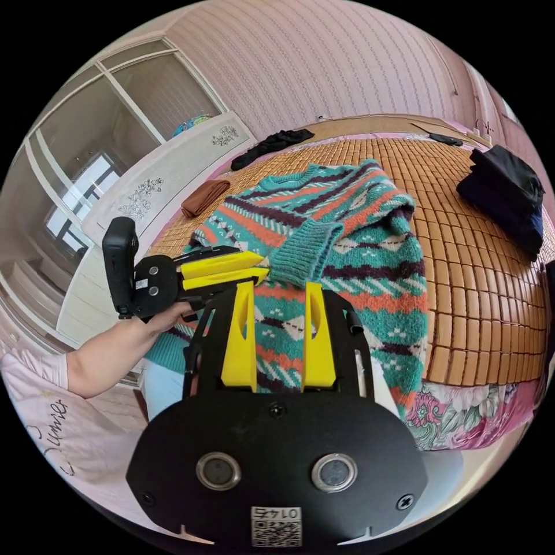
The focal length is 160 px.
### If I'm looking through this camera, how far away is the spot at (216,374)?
Estimated at 5.9 cm.

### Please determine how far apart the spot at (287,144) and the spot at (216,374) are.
Straight line: 116.7 cm.

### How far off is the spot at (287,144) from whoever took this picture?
The spot at (287,144) sits about 79.1 cm away.

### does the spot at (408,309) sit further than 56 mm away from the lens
Yes.

